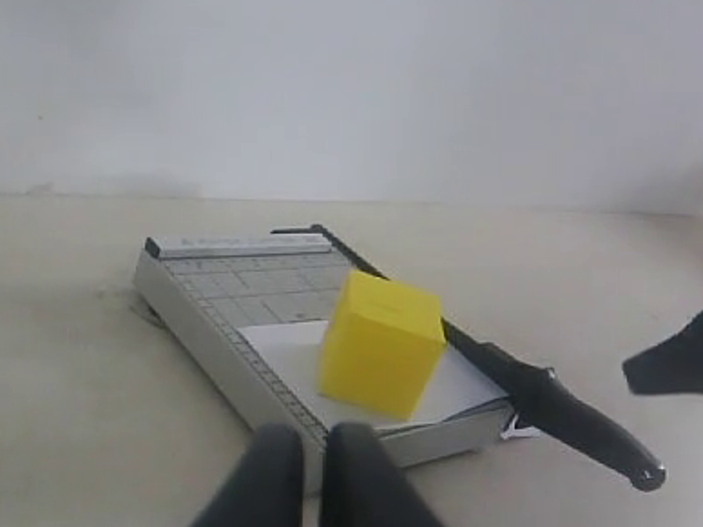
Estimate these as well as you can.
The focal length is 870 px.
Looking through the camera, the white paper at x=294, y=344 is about 565 millimeters away.
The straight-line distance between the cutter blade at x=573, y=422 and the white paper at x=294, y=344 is 189 millimeters.
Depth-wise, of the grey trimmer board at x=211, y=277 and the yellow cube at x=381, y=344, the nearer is the yellow cube.
